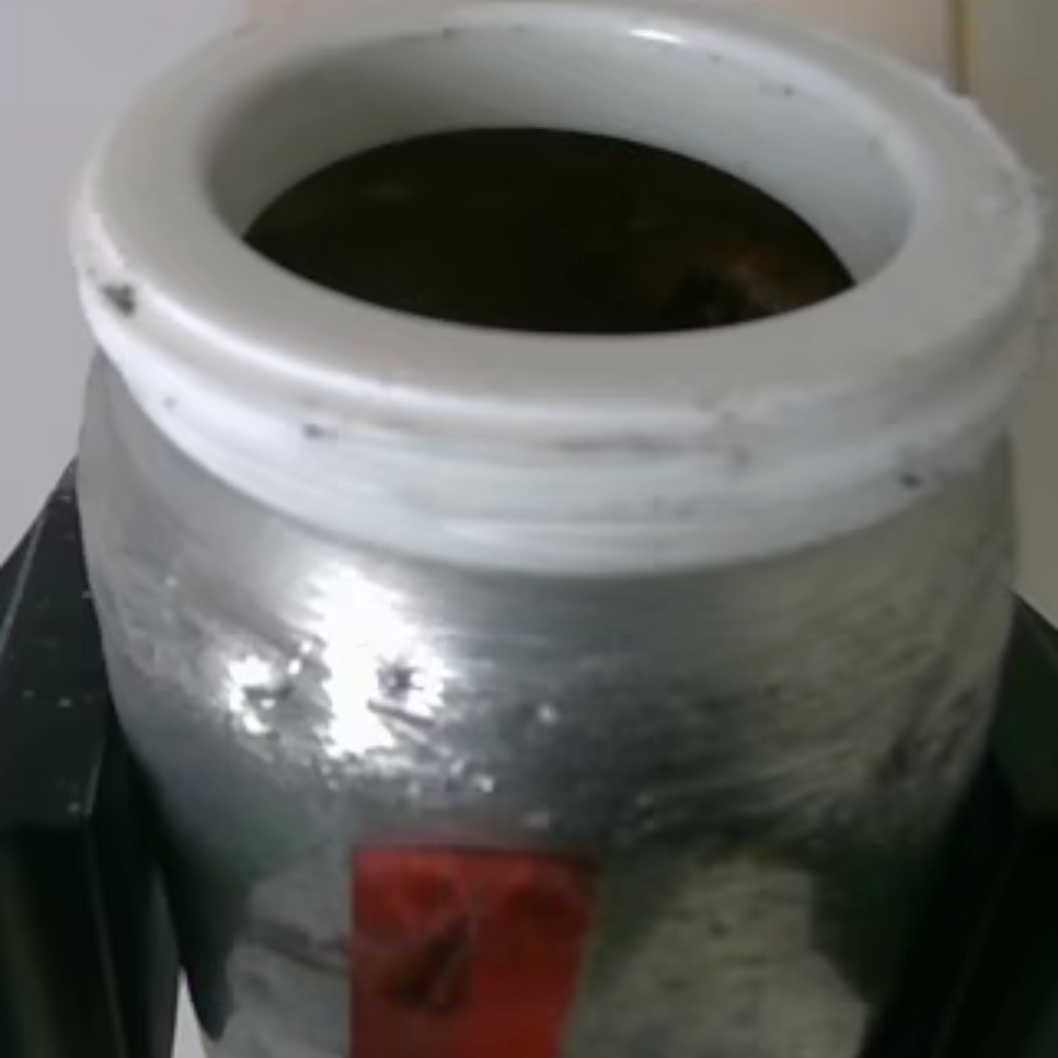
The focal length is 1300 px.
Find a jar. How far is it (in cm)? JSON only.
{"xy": [619, 619], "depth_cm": 5.2}
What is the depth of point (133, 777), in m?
0.064
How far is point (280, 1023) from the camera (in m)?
0.064
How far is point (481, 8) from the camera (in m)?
0.064
